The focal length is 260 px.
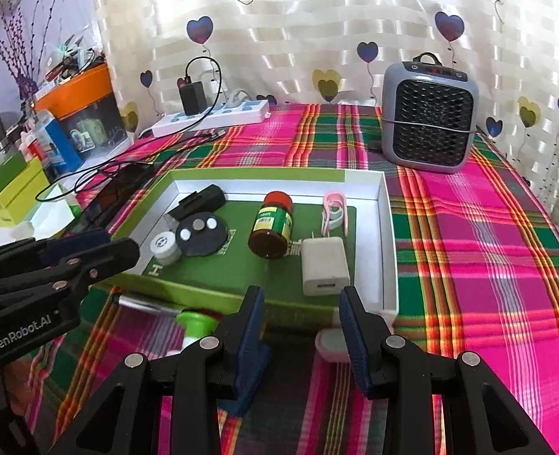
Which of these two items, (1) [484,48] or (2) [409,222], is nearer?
(2) [409,222]

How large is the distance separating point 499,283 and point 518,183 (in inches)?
8.44

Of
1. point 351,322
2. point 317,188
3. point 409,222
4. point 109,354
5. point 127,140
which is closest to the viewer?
point 351,322

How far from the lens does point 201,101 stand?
46.8 cm

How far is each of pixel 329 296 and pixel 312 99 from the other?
1.496 feet

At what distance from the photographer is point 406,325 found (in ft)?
0.499

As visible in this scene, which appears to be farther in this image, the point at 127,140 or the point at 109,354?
the point at 127,140

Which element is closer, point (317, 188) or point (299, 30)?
point (317, 188)

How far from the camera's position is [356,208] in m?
0.241

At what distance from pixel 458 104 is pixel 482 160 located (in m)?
0.153

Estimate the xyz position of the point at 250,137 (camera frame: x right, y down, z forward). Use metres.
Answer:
(-0.048, -0.146, 0.398)

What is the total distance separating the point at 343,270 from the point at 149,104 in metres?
0.623

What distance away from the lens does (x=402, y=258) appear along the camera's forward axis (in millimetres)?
194

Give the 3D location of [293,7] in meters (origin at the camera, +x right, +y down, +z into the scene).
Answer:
(0.016, -0.417, 0.356)

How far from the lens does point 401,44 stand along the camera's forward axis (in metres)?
0.363

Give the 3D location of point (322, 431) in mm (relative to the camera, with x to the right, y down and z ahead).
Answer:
(22, 118, 113)

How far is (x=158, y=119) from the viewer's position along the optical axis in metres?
0.582

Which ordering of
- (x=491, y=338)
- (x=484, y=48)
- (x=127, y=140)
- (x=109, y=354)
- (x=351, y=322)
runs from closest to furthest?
(x=351, y=322) → (x=491, y=338) → (x=109, y=354) → (x=484, y=48) → (x=127, y=140)

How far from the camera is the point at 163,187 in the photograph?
274mm

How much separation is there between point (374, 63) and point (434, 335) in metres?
0.484

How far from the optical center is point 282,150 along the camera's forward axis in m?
0.344

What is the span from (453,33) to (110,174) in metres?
0.702

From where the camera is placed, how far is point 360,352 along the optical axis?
0.244 ft
